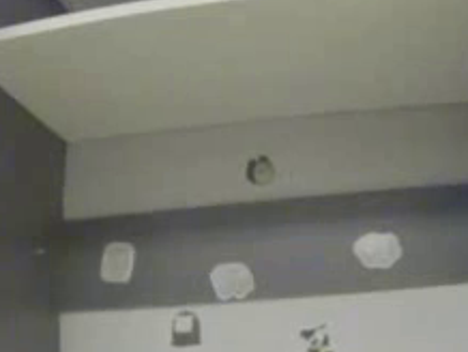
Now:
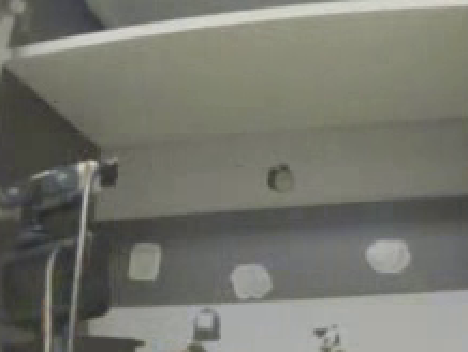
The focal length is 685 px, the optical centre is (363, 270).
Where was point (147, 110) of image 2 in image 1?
[117, 99]
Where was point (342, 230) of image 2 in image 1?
[327, 224]
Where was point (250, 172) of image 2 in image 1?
[227, 164]
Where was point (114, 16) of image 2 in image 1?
out of view
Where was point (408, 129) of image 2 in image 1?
[395, 116]
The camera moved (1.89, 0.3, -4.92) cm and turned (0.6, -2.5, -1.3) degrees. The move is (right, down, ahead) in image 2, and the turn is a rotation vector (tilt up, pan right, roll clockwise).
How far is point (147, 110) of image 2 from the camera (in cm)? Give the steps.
Match in image 1: (117, 99)
Lens distortion: too large to triangulate
Depth ≈ 76.9 cm
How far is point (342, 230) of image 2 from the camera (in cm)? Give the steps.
Match in image 1: (327, 224)
Lens distortion: too large to triangulate
Depth ≈ 81.2 cm
